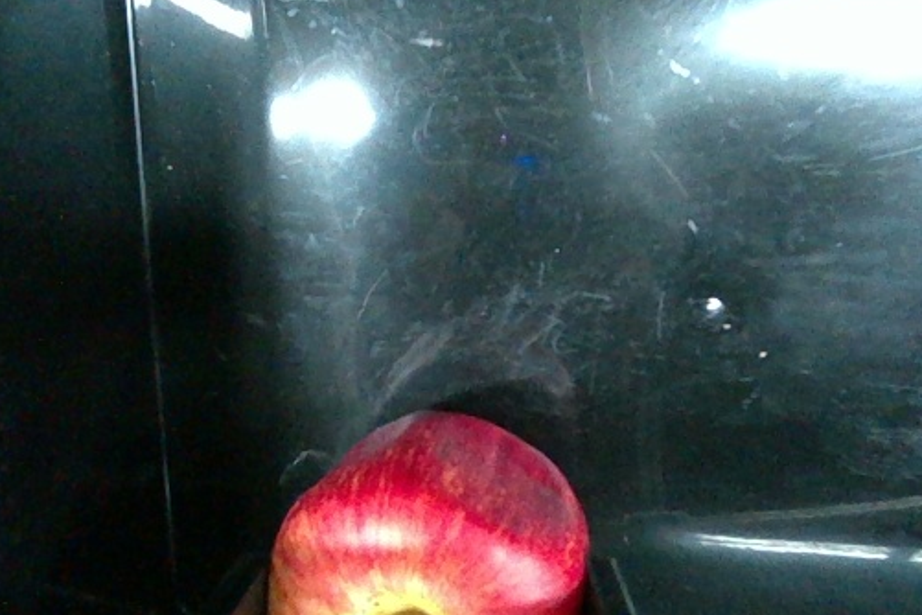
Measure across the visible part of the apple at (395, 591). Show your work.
Actual size ≈ 6.3 cm
Endpoints: (269, 583), (581, 603)
Apparent size = sqrt((581 - 269)^2 + (603 - 583)^2) = 313 px
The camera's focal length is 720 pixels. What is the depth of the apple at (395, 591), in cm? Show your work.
Depth = focal length * actual size / apparent size = 720 * 6.3 / 313 = 14.5 cm
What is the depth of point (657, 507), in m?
0.196
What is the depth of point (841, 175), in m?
0.168
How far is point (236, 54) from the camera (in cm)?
17.7
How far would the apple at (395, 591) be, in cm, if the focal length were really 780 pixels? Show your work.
Depth = focal length * actual size / apparent size = 780 * 6.3 / 313 = 15.7 cm
